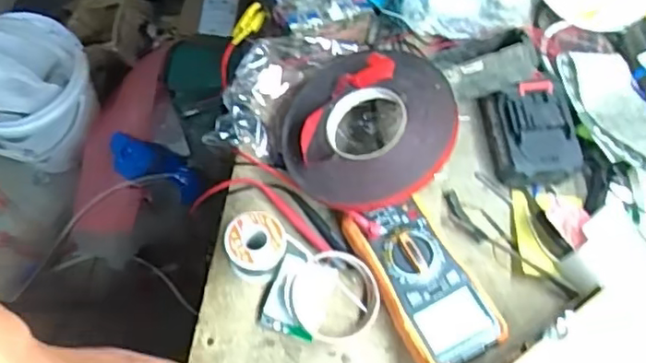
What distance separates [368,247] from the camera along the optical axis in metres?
0.57

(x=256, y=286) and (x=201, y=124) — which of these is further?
(x=201, y=124)

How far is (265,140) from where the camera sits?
2.065ft

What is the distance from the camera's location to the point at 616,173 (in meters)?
0.63

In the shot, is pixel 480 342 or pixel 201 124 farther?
pixel 201 124

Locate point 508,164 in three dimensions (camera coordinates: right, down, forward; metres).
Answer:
(0.181, -0.017, 0.609)

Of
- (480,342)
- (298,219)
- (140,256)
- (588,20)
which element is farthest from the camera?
(140,256)

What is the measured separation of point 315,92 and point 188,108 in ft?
2.58

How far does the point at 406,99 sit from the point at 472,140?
12.8 centimetres

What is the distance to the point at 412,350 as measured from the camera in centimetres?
54.2

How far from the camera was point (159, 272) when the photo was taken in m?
1.29

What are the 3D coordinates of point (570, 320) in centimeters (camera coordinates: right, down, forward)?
(22.8, 12.8, 57.3)

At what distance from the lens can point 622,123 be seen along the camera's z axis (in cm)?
61.6

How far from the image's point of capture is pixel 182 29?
4.725ft

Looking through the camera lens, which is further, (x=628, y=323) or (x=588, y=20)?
(x=588, y=20)

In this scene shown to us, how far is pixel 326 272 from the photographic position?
0.60m

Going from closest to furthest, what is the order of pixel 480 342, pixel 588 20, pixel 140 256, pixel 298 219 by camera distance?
pixel 480 342, pixel 298 219, pixel 588 20, pixel 140 256

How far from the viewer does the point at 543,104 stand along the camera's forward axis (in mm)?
618

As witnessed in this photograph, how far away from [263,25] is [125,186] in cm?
76.7

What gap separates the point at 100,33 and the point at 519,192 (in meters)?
1.17

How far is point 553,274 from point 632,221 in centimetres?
9.5

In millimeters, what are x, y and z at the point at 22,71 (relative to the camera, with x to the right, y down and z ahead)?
(-585, -215, 1212)

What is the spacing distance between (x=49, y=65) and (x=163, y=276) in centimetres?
50.1
